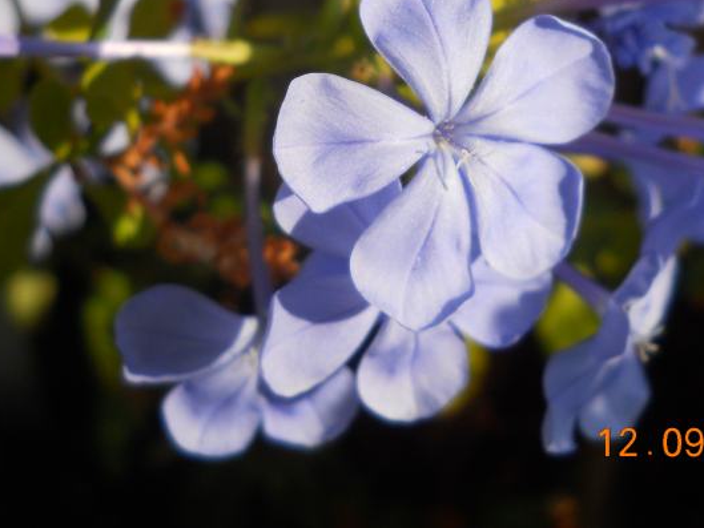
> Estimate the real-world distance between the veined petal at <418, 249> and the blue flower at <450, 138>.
0.4 inches.
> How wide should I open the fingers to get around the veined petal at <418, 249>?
0.3 inches.
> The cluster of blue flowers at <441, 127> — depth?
5.1 inches.
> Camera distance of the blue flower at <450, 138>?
5.2 inches.
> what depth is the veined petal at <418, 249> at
4.9 inches.
